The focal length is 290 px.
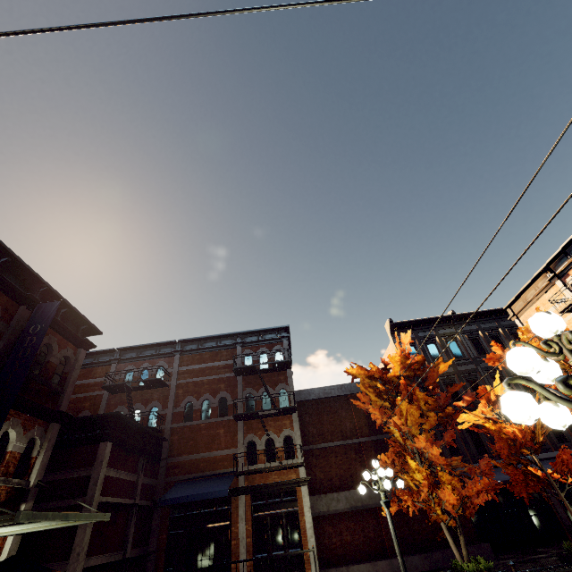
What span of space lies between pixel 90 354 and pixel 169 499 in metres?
11.2

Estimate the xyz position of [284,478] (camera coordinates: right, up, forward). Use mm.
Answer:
(-66, -9465, 14055)

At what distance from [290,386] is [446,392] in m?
8.67

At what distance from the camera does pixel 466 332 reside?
22.1 m

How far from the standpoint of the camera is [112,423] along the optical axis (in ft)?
37.4

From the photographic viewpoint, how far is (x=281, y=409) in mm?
16016

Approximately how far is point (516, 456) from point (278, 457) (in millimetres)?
9441

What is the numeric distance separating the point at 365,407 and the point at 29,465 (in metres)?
11.7

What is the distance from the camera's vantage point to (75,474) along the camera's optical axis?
34.0 ft

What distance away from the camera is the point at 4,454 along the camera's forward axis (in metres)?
8.23

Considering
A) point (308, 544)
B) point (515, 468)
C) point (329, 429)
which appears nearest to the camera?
point (515, 468)

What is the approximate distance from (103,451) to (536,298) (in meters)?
23.6

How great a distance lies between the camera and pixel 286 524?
43.0 feet

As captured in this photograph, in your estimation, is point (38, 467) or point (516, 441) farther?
point (516, 441)

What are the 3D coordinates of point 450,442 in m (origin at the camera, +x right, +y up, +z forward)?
(5.75, -5.50, 10.03)

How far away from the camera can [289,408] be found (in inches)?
594

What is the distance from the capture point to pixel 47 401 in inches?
385

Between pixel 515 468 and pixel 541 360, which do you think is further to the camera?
pixel 515 468

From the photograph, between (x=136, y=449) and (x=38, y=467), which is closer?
(x=38, y=467)

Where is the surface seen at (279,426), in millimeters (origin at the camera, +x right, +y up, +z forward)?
(-364, -7652, 15547)

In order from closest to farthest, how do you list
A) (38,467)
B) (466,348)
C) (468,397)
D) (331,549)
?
(38,467) → (468,397) → (331,549) → (466,348)

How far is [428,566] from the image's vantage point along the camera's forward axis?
1323 cm

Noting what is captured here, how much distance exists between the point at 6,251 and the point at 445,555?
21.5 meters
